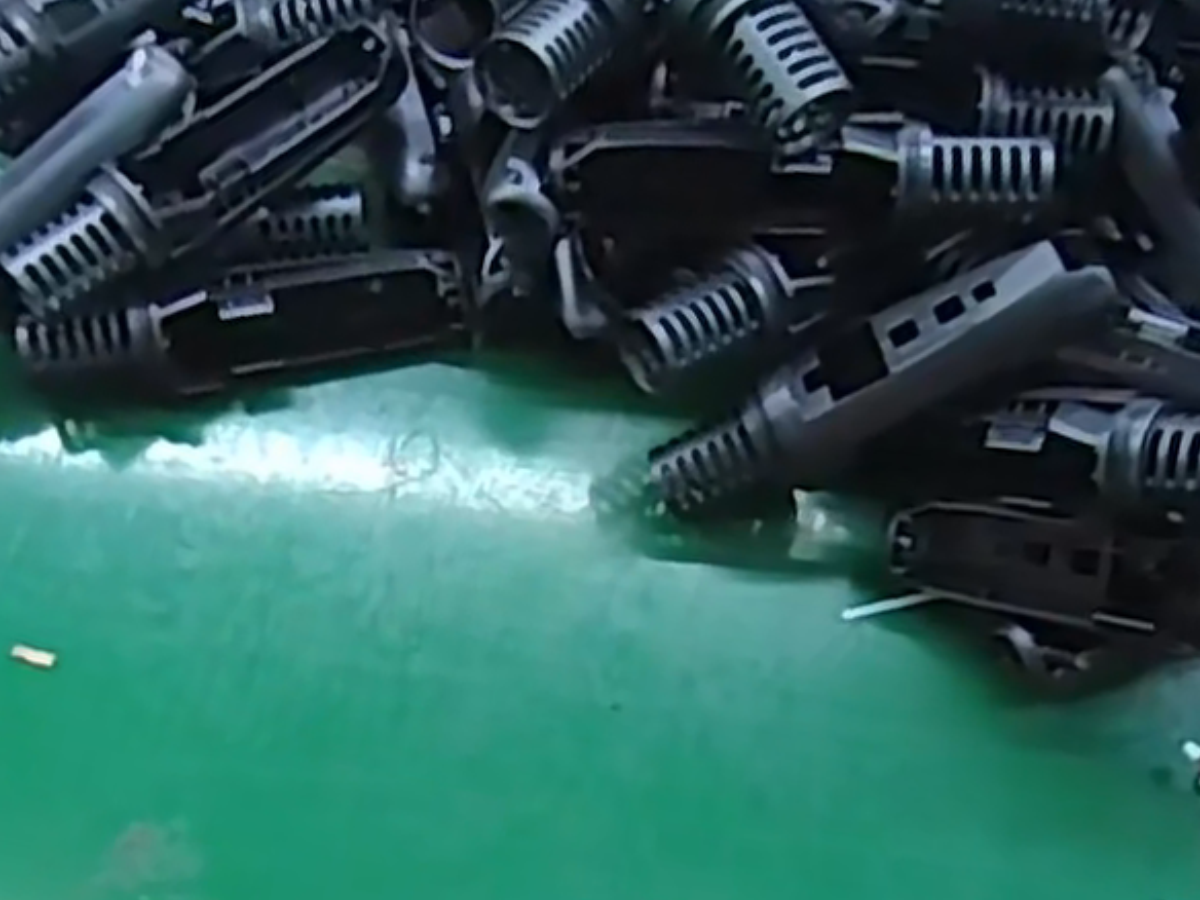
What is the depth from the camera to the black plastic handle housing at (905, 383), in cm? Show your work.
Opposite edges: (662, 506), (1100, 266)
Physical size across the line of sight ≈ 12.9 cm
Apparent size = √((1100 - 662)² + (506 - 266)²) = 499 px
Focal length ≈ 1420 px
Distance from the camera = focal length × physical size / apparent size = 1420 × 12.9 / 499 = 36.7 cm
